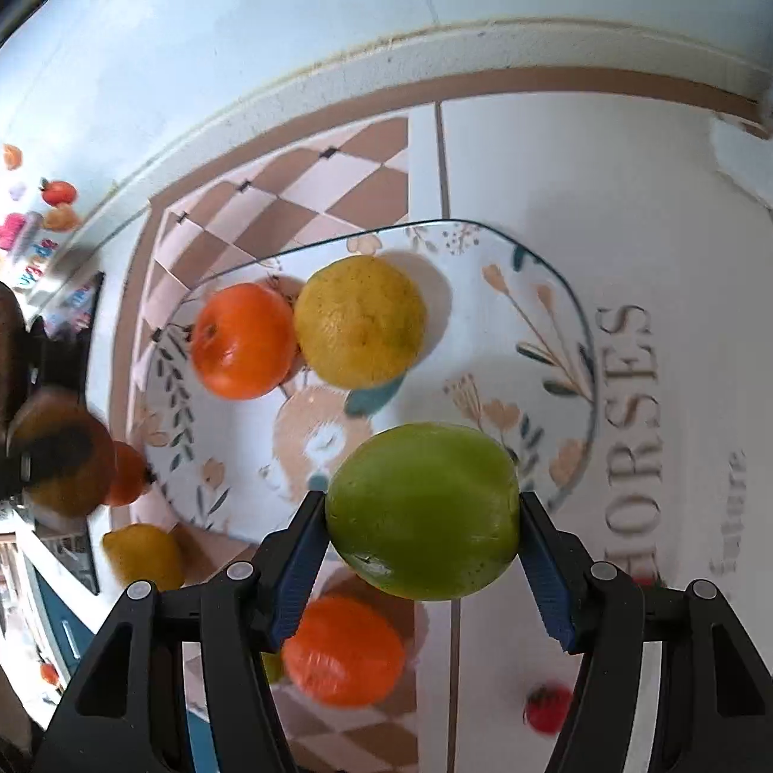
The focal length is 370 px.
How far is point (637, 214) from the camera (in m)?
0.156
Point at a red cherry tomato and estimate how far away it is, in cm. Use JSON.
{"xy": [545, 706], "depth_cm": 12.8}
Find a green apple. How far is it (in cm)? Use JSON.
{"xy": [423, 513], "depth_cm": 9.0}
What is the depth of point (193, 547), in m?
0.218
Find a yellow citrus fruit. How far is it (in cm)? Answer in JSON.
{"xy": [359, 321], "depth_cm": 13.3}
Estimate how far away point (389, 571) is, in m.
0.094
